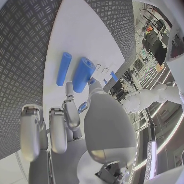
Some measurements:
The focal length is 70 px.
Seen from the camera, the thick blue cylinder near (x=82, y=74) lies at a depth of 4.7 in.
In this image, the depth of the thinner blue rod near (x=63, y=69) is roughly 3.6 in.
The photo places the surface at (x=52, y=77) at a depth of 4.1 in.
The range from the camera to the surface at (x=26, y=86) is 2.9 in.
